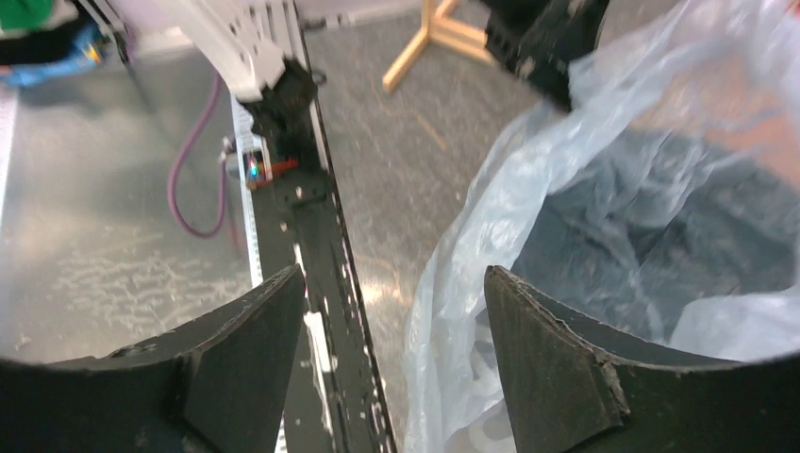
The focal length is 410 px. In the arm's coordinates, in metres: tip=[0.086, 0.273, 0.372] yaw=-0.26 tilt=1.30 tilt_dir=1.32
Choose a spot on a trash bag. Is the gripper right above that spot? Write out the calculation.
Trash bag: pixel (631, 203)
Where the gripper would land: (405, 365)
Error right in the image: about 0.175 m
Error up in the image: about 0.097 m
Image right, in the arm's axes = (cos(yaw), sin(yaw)) = (cos(-0.26), sin(-0.26)) = (0.966, -0.257)
Image up, in the arm's axes = (-sin(yaw), cos(yaw)) = (0.257, 0.966)
Move = error right * image right + error up * image up = 0.175 * (0.966, -0.257) + 0.097 * (0.257, 0.966) = (0.194, 0.049) m
Goal = tip + move = (0.086, 0.273) + (0.194, 0.049) = (0.280, 0.322) m
Length of the move = sqrt(0.194^2 + 0.049^2) = 0.200 m
Lined up (within 0.02 m)? 0.200 >= 0.02, so no
